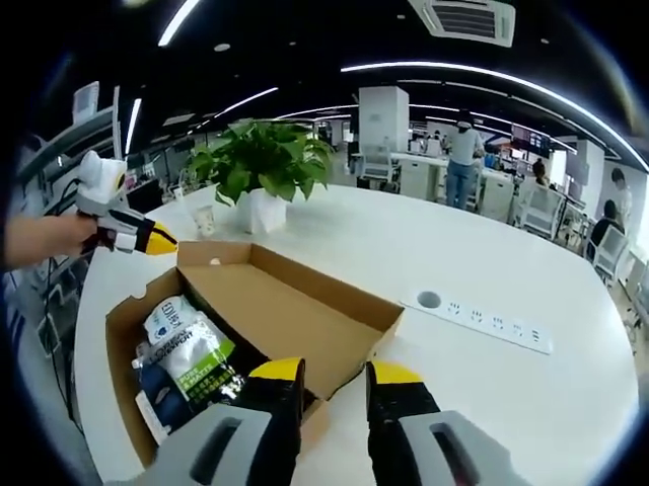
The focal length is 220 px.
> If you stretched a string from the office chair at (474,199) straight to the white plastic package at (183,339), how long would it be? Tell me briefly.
Best guess: 299.6 cm.
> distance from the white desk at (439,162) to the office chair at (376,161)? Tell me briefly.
roughly 93.8 cm
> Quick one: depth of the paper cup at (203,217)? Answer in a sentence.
The paper cup at (203,217) sits about 54.6 cm away.
